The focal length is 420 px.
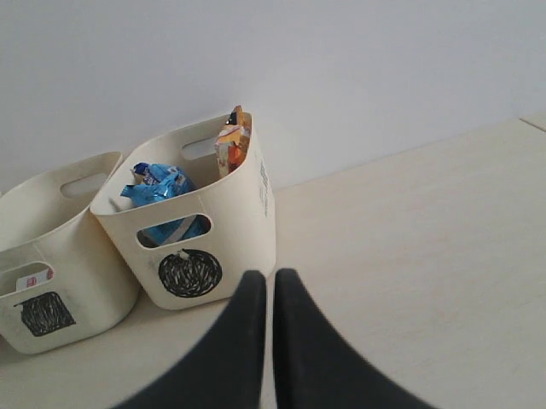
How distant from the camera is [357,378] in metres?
0.068

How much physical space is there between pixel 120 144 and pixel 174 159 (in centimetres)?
8.3

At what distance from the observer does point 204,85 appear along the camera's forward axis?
0.598 metres

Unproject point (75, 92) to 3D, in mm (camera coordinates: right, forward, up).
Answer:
(-276, 597, 133)

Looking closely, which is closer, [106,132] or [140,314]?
[140,314]

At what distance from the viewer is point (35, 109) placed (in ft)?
1.990

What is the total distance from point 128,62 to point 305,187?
312mm

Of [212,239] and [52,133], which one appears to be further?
[52,133]

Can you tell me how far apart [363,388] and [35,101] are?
0.658 meters

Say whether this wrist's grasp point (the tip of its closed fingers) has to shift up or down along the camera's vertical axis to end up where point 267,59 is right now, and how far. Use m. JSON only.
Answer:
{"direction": "up", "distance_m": 0.209}

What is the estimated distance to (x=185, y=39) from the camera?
56.8cm

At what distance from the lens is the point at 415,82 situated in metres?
0.606

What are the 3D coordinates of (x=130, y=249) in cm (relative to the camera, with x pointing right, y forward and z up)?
(-14.7, 43.8, -6.5)

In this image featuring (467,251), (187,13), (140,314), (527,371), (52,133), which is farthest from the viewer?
(52,133)

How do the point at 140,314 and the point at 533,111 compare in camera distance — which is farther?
the point at 533,111

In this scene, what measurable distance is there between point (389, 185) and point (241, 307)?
518mm

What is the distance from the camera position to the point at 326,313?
0.409m

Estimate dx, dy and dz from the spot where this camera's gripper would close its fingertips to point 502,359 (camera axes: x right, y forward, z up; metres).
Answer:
(0.172, 0.195, -0.096)

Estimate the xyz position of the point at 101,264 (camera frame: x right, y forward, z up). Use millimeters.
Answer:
(-188, 469, -86)

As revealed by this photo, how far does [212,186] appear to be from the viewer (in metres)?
0.400

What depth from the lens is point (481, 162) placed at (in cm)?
56.1

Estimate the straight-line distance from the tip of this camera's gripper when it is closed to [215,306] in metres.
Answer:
0.369

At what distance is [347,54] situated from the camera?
1.914ft

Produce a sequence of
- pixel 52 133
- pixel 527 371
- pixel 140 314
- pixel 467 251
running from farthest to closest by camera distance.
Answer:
pixel 52 133 > pixel 140 314 > pixel 467 251 > pixel 527 371

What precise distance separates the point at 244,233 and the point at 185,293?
0.315ft

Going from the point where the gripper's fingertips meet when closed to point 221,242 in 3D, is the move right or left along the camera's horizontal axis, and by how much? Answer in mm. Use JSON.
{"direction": "left", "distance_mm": 51}

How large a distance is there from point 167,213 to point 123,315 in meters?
0.175
